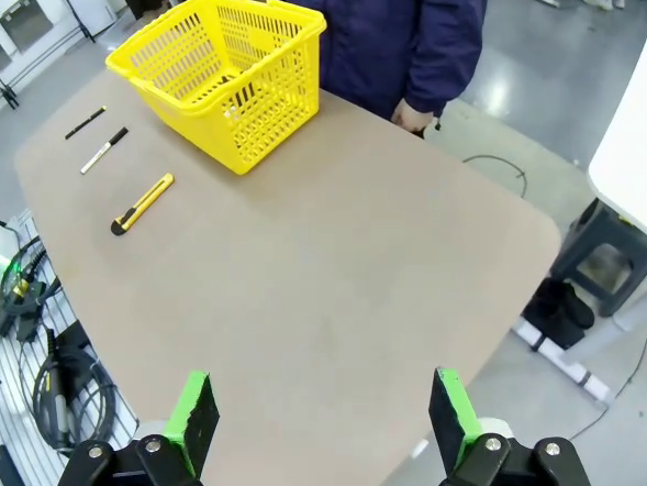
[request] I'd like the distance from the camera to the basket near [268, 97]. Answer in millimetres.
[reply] About 551 mm.
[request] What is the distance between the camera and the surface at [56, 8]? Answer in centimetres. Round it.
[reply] About 294 cm.
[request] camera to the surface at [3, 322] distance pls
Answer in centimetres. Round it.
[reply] About 74 cm.
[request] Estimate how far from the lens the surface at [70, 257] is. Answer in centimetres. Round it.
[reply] About 63 cm.
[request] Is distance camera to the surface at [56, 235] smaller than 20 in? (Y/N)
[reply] N.
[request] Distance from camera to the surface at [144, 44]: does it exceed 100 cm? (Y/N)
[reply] N.
